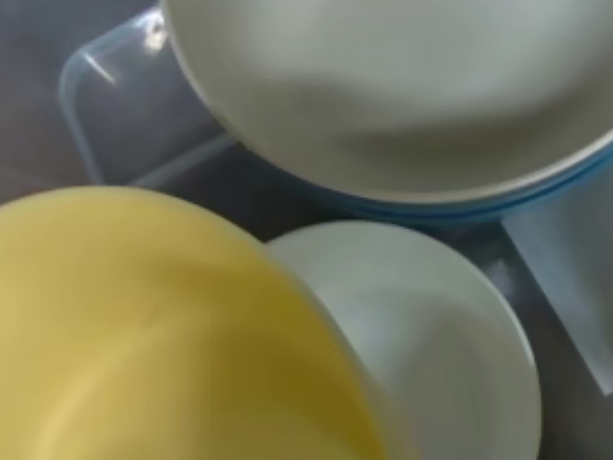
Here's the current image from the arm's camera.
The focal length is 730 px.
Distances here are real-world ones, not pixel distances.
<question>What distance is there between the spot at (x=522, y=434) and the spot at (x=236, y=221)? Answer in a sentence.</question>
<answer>As the crow flies, the spot at (x=522, y=434) to the spot at (x=236, y=221) is 14.9 cm.</answer>
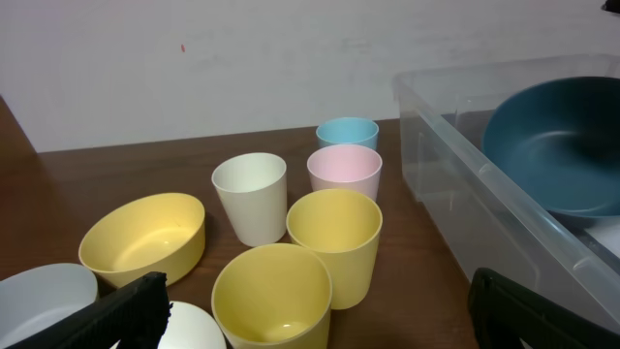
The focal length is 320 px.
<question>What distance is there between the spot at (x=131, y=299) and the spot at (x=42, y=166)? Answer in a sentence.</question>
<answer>As the crow flies, the spot at (x=131, y=299) to the spot at (x=42, y=166) is 68.1 cm.</answer>
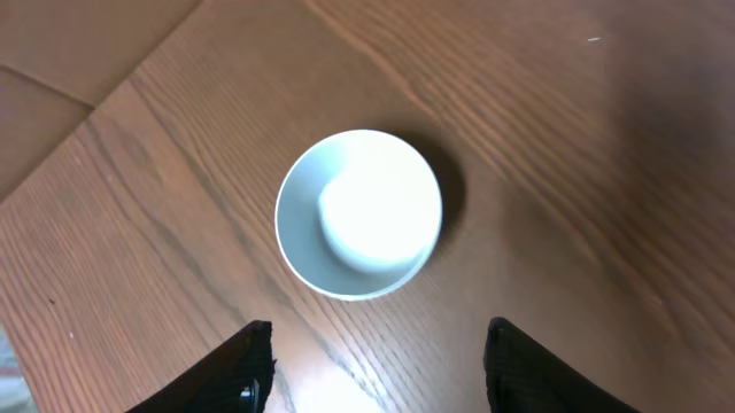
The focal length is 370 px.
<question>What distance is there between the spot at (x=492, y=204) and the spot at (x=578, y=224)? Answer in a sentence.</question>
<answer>As the crow flies, the spot at (x=492, y=204) to the spot at (x=578, y=224) is 6.0 cm.</answer>
